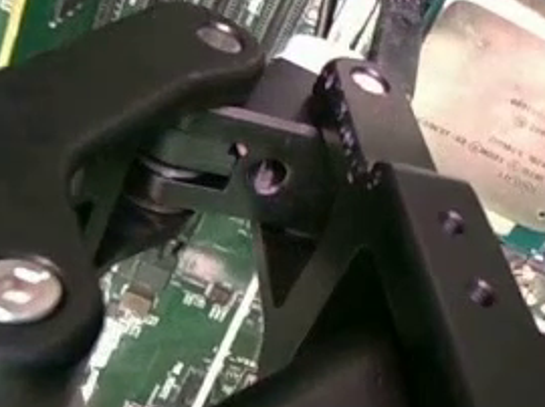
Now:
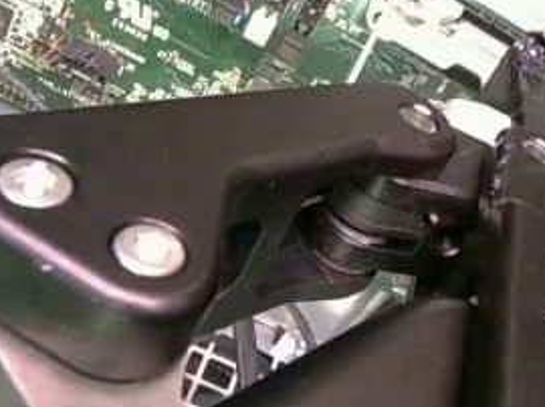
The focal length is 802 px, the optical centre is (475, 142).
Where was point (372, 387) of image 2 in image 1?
on the gripper
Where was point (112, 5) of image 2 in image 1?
out of view
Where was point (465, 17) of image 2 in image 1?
hidden
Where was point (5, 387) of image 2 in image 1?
on the gripper
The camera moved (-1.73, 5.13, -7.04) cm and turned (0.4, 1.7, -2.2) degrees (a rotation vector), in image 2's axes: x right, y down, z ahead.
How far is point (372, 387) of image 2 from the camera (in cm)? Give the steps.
In image 1: it moves with the camera, so can't triangulate
Depth by eye: about 7.2 cm
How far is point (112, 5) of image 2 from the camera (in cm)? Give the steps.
In image 1: out of view, so can't triangulate
Depth by eye: about 24.2 cm
